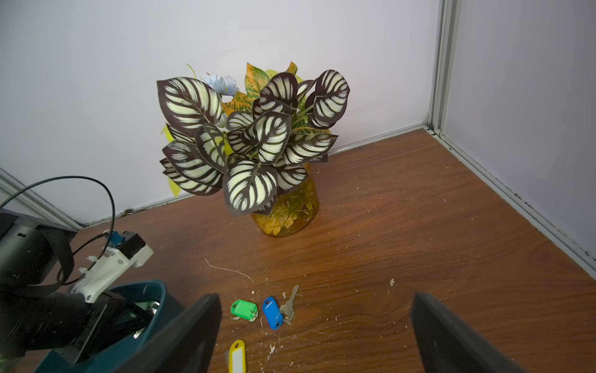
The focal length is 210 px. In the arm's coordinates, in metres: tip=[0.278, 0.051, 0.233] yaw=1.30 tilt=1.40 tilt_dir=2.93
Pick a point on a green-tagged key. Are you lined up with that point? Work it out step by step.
Green-tagged key: at (243, 309)
Going straight down, the gripper lands: below the image
Error right in the image ≈ -0.173 m
Error up in the image ≈ 0.113 m
Image right, in the arm's axes = (cos(yaw), sin(yaw)) = (cos(1.30), sin(1.30)) = (0.267, 0.964)
Image up, in the arm's axes = (-sin(yaw), cos(yaw)) = (-0.964, 0.267)
Move = error right * image right + error up * image up = -0.173 * (0.267, 0.964) + 0.113 * (-0.964, 0.267) = (-0.155, -0.137) m
New position = tip + move = (0.278, 0.051) + (-0.155, -0.137) = (0.123, -0.086) m
Length of the move = sqrt((-0.155)^2 + (-0.137)^2) = 0.207 m
Lined up (within 0.02 m)? 0.207 >= 0.02, so no
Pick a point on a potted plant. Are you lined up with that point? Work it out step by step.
Potted plant: at (258, 145)
Going straight down, the gripper lands: below the image
Error right in the image ≈ -0.056 m
Error up in the image ≈ 0.163 m
Image right, in the arm's axes = (cos(yaw), sin(yaw)) = (cos(1.30), sin(1.30)) = (0.267, 0.964)
Image up, in the arm's axes = (-sin(yaw), cos(yaw)) = (-0.964, 0.267)
Move = error right * image right + error up * image up = -0.056 * (0.267, 0.964) + 0.163 * (-0.964, 0.267) = (-0.172, -0.010) m
New position = tip + move = (0.278, 0.051) + (-0.172, -0.010) = (0.106, 0.041) m
Length of the move = sqrt((-0.172)^2 + (-0.010)^2) = 0.172 m
Lined up (within 0.02 m)? 0.172 >= 0.02, so no
